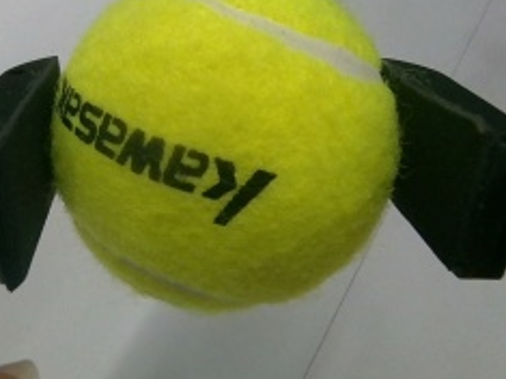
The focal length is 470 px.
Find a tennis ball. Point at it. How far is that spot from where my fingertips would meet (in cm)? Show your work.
Where the fingertips would meet: at (207, 111), depth ≈ 10.8 cm
Tennis ball: at (227, 136), depth ≈ 7.9 cm
Forward = object depth - fingertip depth = 7.9 - 10.8 = -2.9 cm
Right of the fingertips ≈ 0.2 cm
Down from the fingertips ≈ 0.6 cm
Straight-line distance = sqrt(forward^2 + right^2 + down^2) = sqrt((-2.9)^2 + 0.2^2 + 0.6^2) = 3.0 cm
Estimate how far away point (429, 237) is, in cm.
9.2
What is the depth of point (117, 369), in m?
0.18
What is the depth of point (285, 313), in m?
0.20
